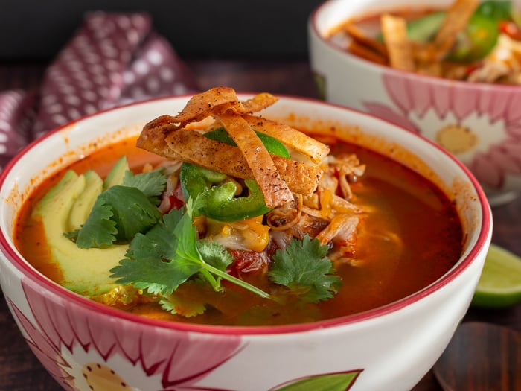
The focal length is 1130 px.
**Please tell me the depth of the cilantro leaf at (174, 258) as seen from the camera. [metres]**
0.319

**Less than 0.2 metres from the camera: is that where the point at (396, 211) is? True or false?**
false

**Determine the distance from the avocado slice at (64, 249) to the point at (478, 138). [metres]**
0.191

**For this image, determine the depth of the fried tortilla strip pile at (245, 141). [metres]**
0.331

